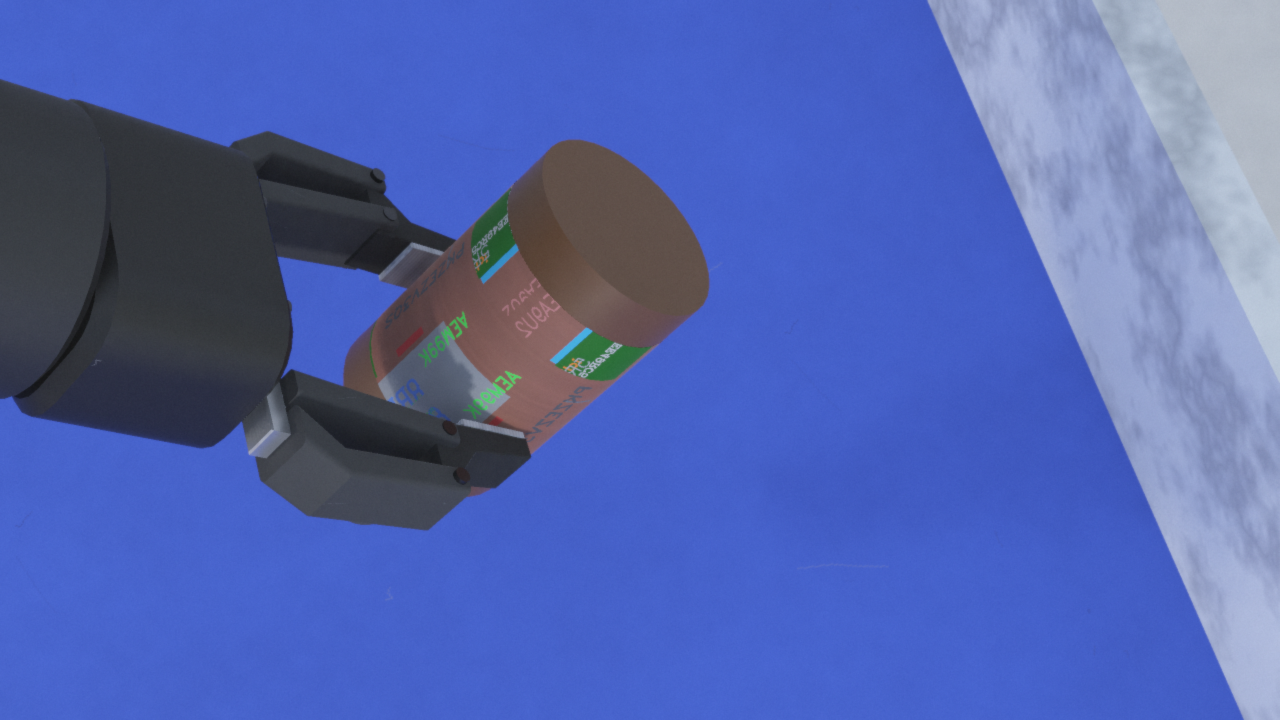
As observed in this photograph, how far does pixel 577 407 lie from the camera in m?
0.532

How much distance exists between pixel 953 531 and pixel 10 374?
0.361 meters

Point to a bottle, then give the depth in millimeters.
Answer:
[539,300], 501 millimeters

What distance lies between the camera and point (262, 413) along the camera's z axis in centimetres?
47.1

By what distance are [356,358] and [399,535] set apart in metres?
0.148

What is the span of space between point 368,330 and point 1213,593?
304 millimetres

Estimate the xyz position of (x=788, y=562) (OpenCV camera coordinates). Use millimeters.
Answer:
(53, 72, 675)

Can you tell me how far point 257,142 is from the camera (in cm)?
52.3

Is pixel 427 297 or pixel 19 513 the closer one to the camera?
pixel 427 297

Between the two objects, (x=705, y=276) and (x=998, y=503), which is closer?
(x=705, y=276)

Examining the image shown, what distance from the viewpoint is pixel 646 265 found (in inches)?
20.14

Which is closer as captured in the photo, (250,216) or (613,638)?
(250,216)

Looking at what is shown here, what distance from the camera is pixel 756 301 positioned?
72.4cm

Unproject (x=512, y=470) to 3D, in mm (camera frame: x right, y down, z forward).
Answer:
(-36, 31, 530)

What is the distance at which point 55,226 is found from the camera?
42.0 centimetres

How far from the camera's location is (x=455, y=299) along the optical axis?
517 millimetres

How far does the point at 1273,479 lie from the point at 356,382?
0.916ft

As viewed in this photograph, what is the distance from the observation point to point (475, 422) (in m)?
0.519
